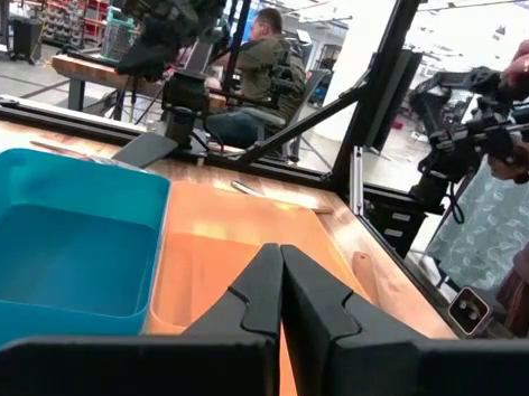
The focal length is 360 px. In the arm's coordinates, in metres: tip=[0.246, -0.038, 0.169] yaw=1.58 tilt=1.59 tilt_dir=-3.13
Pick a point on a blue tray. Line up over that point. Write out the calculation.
Blue tray: at (24, 250)
Spot straight below the gripper: below the image
Error right in the image ≈ -0.205 m
Error up in the image ≈ 0.241 m
Image right, in the arm's axes = (cos(yaw), sin(yaw)) = (cos(1.58), sin(1.58)) = (-0.009, 1.000)
Image up, in the arm's axes = (-sin(yaw), cos(yaw)) = (-1.000, -0.009)
Move = error right · image right + error up · image up = -0.205 · (-0.009, 1.000) + 0.241 · (-1.000, -0.009) = (-0.239, -0.207) m
New position = tip + move = (0.246, -0.038) + (-0.239, -0.207) = (0.007, -0.245) m
Distance to move = √((-0.239)² + (-0.207)²) = 0.316 m
Already lined up (within 0.02 m)? 0.316 ≥ 0.02, so no
